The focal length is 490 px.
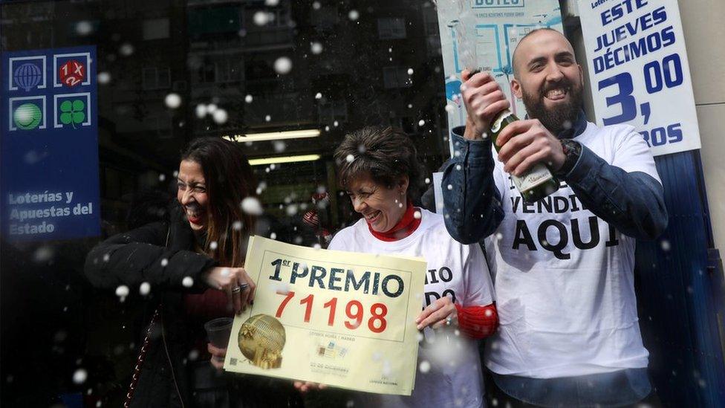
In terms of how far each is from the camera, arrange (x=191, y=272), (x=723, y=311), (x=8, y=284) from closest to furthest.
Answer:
(x=191, y=272), (x=723, y=311), (x=8, y=284)

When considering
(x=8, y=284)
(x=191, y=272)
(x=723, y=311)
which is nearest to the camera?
(x=191, y=272)

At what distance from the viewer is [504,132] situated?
138cm

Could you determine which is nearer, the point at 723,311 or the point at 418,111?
the point at 723,311

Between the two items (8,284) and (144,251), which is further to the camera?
(8,284)

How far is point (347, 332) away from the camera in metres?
1.65

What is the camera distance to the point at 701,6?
2336mm

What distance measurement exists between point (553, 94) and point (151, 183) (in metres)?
2.04

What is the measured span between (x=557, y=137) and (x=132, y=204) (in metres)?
2.05

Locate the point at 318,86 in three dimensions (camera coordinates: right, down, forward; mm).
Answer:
(-251, -666, 2789)

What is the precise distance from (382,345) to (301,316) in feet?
0.96

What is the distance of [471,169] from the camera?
151 centimetres

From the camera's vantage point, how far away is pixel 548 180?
1.37m

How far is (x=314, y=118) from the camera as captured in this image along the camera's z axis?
2.74 metres

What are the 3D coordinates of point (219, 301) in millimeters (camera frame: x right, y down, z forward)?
(-533, 362, 1832)

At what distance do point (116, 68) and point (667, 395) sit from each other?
327 centimetres

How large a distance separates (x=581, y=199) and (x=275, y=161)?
167 cm

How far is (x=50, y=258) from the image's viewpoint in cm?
261

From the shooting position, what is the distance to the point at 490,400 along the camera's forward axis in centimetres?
189

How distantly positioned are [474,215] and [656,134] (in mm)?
1237

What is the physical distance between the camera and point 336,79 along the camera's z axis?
2.79 m

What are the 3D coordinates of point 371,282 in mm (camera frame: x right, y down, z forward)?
(29, 270, 1686)

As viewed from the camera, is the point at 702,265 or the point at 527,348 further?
the point at 702,265
